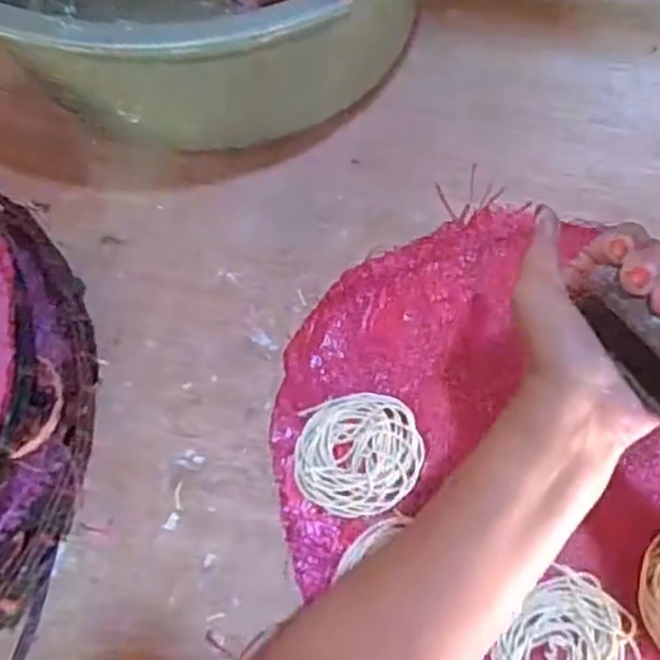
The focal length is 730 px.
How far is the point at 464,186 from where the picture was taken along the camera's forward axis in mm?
554

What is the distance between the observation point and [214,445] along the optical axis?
0.49 meters

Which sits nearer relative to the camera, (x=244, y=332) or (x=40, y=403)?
(x=40, y=403)

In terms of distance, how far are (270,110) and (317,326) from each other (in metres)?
0.18

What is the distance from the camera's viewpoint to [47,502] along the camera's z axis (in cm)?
44.9

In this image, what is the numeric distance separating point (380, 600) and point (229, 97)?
1.228 feet

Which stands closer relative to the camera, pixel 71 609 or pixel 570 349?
pixel 570 349

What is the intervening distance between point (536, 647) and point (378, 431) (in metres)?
0.15

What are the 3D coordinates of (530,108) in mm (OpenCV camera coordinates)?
(174, -192, 599)

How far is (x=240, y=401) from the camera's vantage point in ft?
1.63

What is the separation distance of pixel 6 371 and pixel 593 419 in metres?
0.31

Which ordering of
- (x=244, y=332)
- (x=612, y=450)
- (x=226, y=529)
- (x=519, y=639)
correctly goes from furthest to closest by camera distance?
(x=244, y=332)
(x=226, y=529)
(x=519, y=639)
(x=612, y=450)

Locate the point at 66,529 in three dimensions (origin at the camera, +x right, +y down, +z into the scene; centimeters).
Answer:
(-15.3, 11.5, 47.4)

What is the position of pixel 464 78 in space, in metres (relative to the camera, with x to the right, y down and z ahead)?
(0.120, -0.224, 0.618)

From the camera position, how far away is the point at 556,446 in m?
0.34

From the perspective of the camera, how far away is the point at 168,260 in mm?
551

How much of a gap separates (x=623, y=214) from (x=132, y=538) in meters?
0.40

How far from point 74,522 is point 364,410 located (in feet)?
0.60

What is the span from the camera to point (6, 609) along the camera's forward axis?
0.43m

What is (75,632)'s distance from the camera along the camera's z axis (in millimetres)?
459

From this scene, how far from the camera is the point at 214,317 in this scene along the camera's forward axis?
0.53m

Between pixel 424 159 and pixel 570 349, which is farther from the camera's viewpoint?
pixel 424 159

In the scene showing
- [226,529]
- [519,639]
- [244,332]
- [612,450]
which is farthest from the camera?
[244,332]
